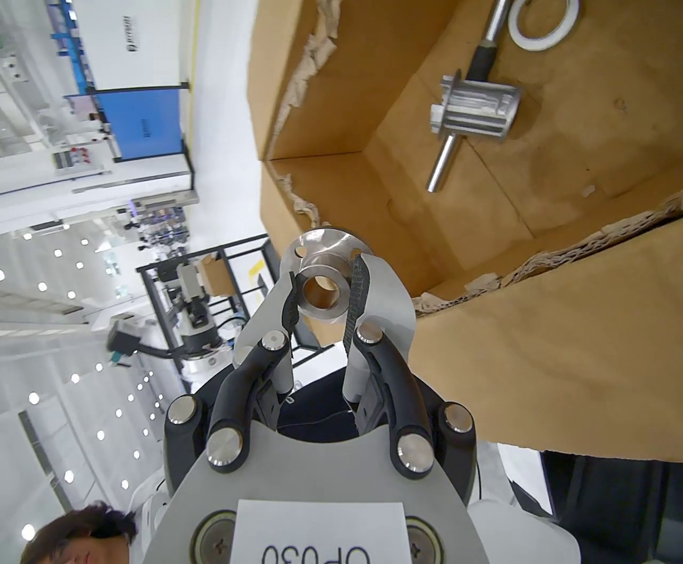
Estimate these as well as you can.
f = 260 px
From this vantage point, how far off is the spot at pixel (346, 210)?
33.4 cm.
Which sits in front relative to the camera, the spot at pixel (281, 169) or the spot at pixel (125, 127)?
The spot at pixel (281, 169).
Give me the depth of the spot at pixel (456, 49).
23.1 cm.
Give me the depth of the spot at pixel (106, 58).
233.1 cm.
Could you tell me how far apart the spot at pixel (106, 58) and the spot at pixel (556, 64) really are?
380.3 cm.
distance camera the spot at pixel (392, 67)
25.4 cm.
